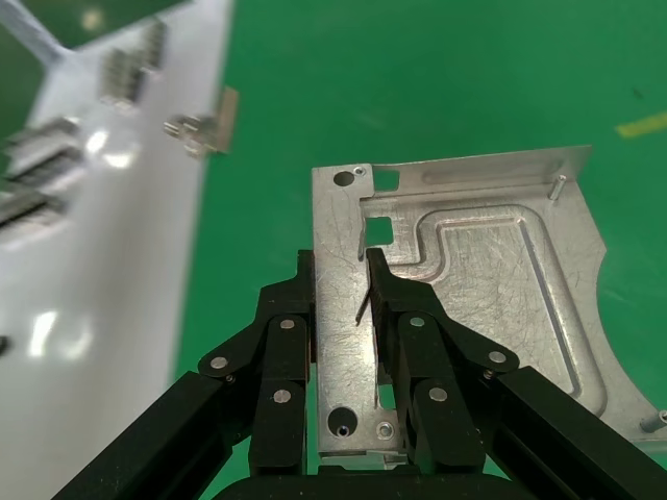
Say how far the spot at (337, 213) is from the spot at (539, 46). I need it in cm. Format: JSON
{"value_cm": 24.7}

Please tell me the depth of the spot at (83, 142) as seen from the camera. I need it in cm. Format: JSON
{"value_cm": 68.3}

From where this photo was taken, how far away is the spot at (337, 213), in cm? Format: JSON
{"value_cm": 17.4}

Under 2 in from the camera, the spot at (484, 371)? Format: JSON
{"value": false}

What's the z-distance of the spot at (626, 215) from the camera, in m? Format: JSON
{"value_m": 0.256}

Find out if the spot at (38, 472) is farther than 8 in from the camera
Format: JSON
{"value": true}

